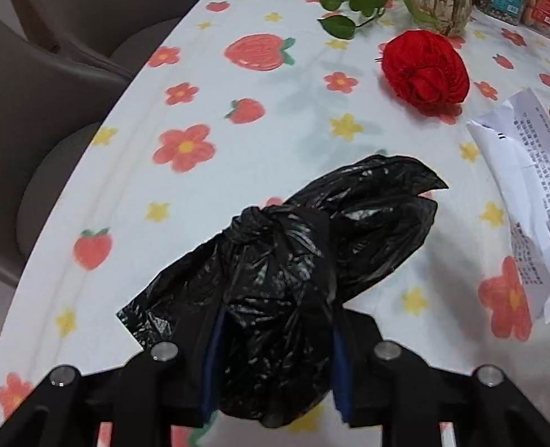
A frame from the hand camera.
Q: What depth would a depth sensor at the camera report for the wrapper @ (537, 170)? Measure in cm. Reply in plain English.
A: About 12.5 centimeters.
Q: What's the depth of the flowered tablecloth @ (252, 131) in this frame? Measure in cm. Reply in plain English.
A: The camera is 29.3 centimeters from the flowered tablecloth @ (252, 131).
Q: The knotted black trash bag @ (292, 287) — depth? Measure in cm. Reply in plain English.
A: Looks like 9.1 centimeters.
